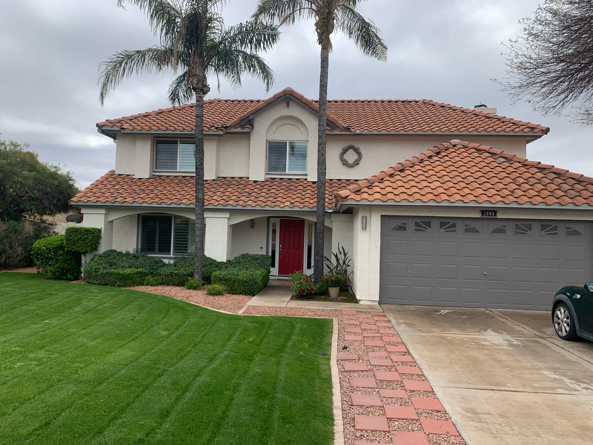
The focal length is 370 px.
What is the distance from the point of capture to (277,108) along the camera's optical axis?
14.8 m

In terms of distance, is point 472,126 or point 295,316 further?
point 472,126

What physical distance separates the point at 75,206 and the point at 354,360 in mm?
12346

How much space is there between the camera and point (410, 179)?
10719 millimetres

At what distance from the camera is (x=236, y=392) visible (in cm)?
465

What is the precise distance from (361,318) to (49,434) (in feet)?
20.9

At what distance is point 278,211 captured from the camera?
1288cm

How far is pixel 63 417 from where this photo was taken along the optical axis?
12.8ft

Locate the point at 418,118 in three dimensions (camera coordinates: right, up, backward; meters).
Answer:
(5.14, 4.38, -15.50)

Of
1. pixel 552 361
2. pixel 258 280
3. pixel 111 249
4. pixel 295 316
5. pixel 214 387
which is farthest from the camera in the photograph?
pixel 111 249

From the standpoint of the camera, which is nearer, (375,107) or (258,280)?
(258,280)

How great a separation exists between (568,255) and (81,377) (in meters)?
11.3

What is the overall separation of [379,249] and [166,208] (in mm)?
7624

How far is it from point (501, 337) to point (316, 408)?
4795 mm

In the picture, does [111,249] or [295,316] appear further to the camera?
[111,249]

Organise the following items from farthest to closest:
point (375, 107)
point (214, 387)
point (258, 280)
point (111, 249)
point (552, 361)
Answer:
point (375, 107) > point (111, 249) > point (258, 280) > point (552, 361) > point (214, 387)

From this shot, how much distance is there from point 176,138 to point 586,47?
44.1ft

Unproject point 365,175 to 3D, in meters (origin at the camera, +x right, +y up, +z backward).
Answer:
(2.75, 1.86, -14.59)

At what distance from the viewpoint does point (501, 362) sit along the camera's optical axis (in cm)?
589

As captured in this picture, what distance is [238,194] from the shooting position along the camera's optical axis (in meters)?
13.6

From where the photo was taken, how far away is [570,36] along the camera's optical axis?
9.09m

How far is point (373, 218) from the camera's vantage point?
10.2 m

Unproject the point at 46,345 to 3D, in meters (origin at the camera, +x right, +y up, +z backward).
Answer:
(-4.04, -1.99, -5.97)
